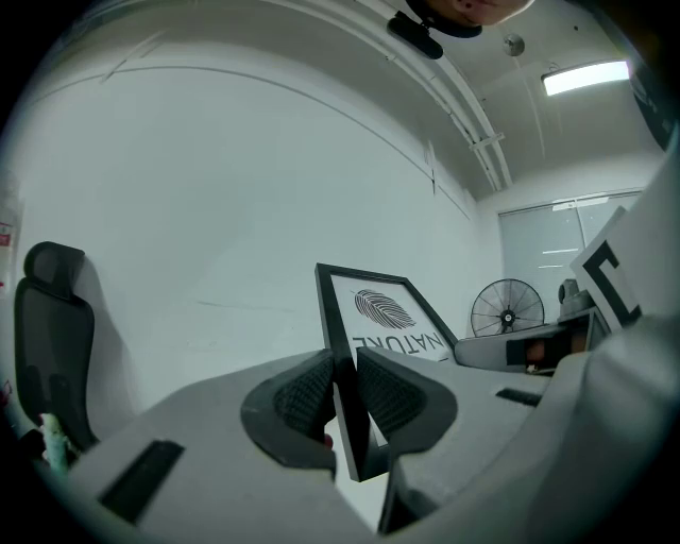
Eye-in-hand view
(1) Which one is closer up, the spot at (x=293, y=273) or the spot at (x=338, y=149)? Return JSON.
Solution: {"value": "spot at (x=293, y=273)"}
(2) Taking 200 centimeters as the threshold, is the spot at (x=460, y=219) beyond it from the camera? Return JSON.
Solution: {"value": false}
(3) Estimate how far from the lens the spot at (x=267, y=282) is. I need it in centimetres. Roughly is fine. Return JSON.
Solution: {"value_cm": 52}
(4) How far into the scene is the spot at (x=301, y=211), counting from the camera (centimetres)? Roughly is fine. Return JSON.
Solution: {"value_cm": 59}
(5) delta depth the spot at (x=256, y=147) vs the spot at (x=328, y=285) (centimetres)? Roughly is fine. Return JSON.
Solution: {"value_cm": 33}
(6) How far off is the spot at (x=328, y=285) from the spot at (x=338, y=149) (centimetres)? Roughly is fine. Return JSON.
Solution: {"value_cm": 80}
